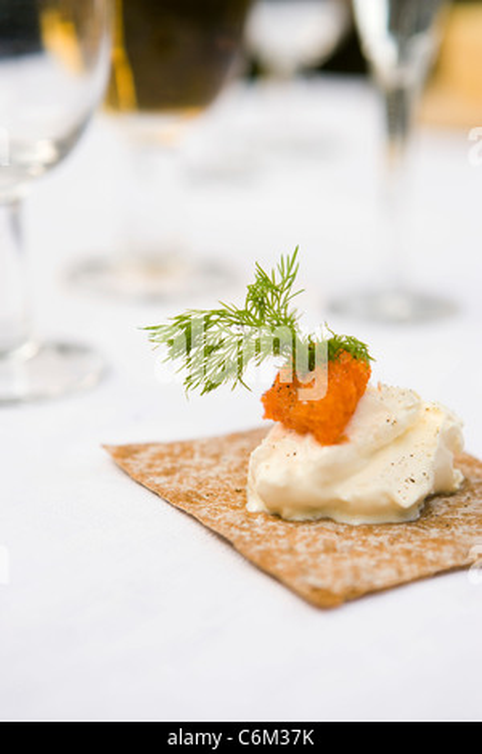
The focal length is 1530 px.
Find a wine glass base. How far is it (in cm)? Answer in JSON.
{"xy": [150, 277], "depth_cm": 60.5}
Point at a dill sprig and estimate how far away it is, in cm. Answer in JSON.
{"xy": [246, 333], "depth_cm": 37.3}
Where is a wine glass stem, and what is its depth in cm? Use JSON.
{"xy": [397, 179], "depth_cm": 57.5}
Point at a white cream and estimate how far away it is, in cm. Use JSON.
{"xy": [362, 463], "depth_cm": 36.1}
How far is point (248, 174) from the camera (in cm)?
83.2
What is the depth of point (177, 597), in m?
0.33
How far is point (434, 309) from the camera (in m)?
0.56
